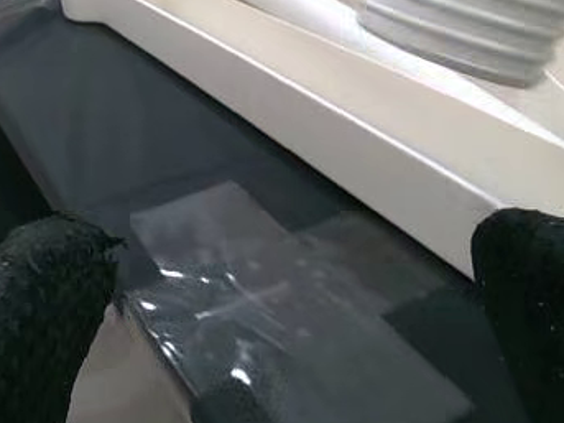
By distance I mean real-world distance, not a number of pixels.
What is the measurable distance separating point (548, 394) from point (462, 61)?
0.329ft

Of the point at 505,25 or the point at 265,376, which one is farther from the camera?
the point at 265,376

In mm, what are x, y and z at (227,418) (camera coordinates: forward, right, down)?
(203, -16, 62)

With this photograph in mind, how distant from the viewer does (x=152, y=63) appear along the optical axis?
45.3 centimetres

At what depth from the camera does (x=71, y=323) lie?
0.085m

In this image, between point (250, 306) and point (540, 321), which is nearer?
point (540, 321)

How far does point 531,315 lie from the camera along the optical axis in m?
0.089

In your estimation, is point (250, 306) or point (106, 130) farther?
point (106, 130)

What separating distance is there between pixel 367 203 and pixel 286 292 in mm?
64

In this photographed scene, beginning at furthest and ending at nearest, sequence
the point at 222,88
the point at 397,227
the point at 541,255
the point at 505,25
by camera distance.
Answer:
the point at 222,88 > the point at 397,227 > the point at 505,25 > the point at 541,255

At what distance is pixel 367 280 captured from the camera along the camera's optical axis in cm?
26.0

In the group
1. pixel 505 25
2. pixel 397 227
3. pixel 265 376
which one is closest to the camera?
pixel 505 25

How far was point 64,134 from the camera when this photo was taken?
0.365 metres

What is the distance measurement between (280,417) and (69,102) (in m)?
0.266

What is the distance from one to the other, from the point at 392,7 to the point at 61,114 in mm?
259

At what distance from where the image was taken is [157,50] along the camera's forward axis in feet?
1.477

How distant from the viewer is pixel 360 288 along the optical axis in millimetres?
255

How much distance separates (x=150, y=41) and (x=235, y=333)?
0.282 meters

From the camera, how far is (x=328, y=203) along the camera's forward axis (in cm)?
30.5

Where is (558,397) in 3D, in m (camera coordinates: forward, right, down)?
(0.084, 0.033, 0.022)

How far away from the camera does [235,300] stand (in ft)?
0.816

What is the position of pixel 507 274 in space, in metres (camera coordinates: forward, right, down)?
(0.096, 0.031, 0.009)

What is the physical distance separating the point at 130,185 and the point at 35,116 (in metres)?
0.106
